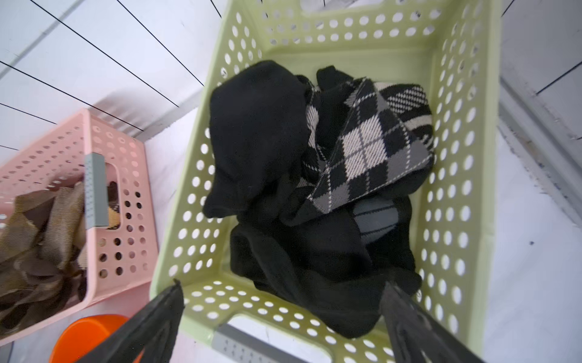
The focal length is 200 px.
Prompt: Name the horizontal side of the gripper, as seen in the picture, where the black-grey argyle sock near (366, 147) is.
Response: Right

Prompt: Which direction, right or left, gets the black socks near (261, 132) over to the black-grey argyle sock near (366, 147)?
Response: Right

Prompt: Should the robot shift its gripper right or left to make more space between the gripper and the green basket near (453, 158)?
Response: Left

